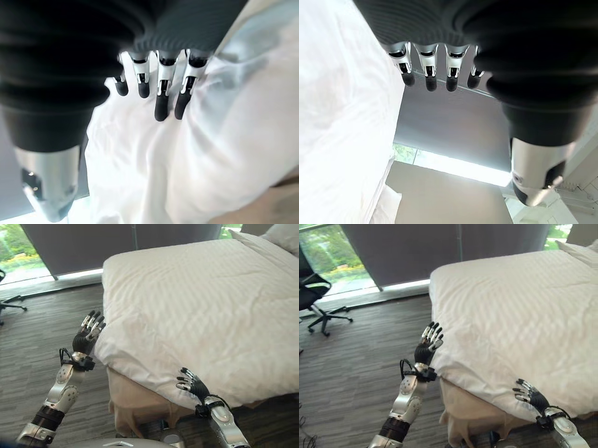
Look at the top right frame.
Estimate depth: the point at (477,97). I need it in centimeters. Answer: 167.3 centimeters.
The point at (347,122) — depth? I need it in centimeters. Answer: 37.7 centimeters.
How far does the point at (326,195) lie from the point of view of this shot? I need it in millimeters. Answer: 375 millimeters.
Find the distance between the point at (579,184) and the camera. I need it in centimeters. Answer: 175.3 centimeters.
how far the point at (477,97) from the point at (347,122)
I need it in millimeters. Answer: 1444 millimeters.
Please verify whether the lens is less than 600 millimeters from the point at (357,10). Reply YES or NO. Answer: YES.
